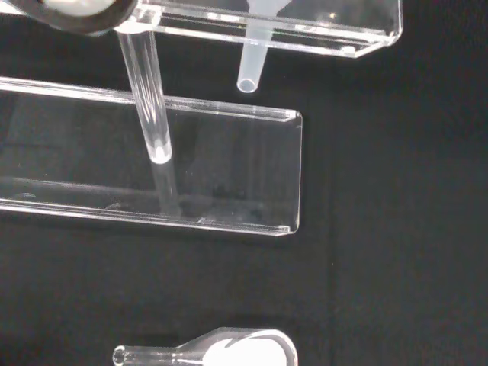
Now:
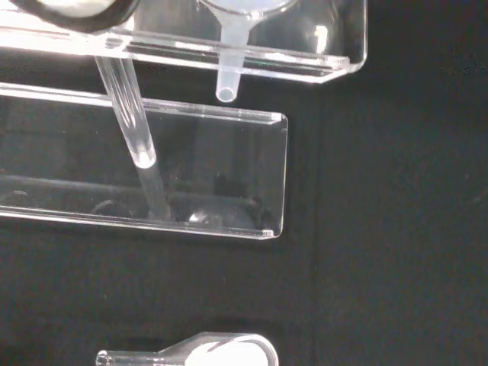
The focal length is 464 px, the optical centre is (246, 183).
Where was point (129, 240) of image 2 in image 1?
[144, 236]
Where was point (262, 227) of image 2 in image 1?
[278, 223]
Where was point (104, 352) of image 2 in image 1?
[122, 348]
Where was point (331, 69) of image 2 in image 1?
[367, 43]
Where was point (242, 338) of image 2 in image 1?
[261, 334]
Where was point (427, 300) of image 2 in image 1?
[446, 296]
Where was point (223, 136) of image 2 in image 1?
[237, 133]
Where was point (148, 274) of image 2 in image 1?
[163, 270]
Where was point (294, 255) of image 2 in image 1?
[310, 251]
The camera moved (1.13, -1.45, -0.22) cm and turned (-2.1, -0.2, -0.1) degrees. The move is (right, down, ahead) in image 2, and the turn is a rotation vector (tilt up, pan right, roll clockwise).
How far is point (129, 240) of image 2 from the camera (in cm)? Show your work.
In image 1: (144, 236)
Lens distortion: small
Corrected for the turn = (144, 236) rotated by (2.1, 0.2, 0.1) degrees = (146, 219)
Disparity in y = 219 - 240 = -21 px
Pixels from centre = 219 - 183 = 36 px
Depth = (focal length * move down - pixels from centre * move ahead) / disparity = (464 * (-1.45) - 36 * (-0.22)) / (-21) = (-672.8 - (-7.92)) / (-21) = -664.88 / (-21) = 31.7 cm
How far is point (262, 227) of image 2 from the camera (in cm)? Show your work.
In image 1: (278, 223)
Lens distortion: small
Corrected for the turn = (278, 223) rotated by (2.1, 0.2, 0.1) degrees = (279, 206)
Disparity in y = 206 - 227 = -21 px
Pixels from centre = 206 - 183 = 23 px
Depth = (focal length * move down - pixels from centre * move ahead) / disparity = (464 * (-1.45) - 23 * (-0.22)) / (-21) = (-672.8 - (-5.06)) / (-21) = -667.74 / (-21) = 31.8 cm
